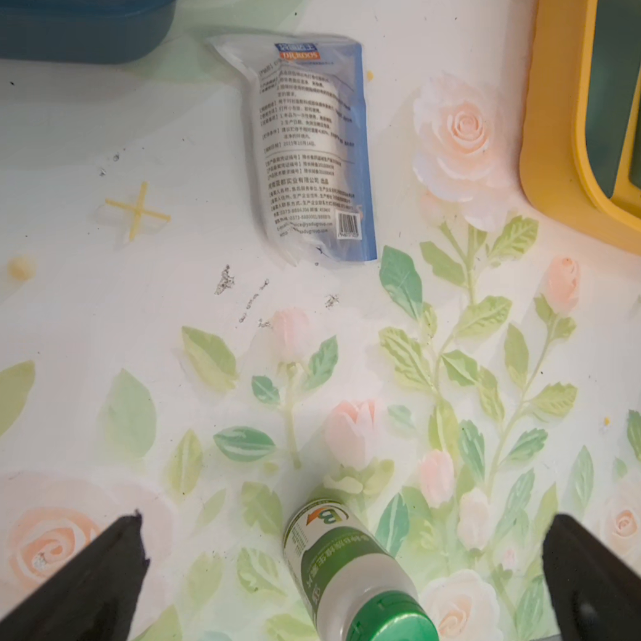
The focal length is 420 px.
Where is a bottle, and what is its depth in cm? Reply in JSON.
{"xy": [376, 630], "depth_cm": 17.3}
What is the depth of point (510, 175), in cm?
34.2
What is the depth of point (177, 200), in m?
0.24
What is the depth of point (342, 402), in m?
0.28
